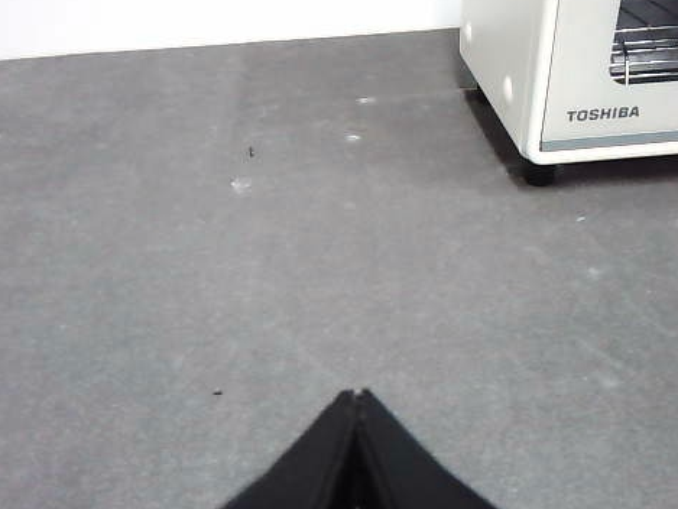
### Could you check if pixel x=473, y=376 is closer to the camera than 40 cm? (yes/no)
yes

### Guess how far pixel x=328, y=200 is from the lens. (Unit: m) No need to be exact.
0.41

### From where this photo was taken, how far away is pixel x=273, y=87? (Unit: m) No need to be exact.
0.58

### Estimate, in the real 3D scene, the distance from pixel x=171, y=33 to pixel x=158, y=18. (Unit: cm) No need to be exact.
2

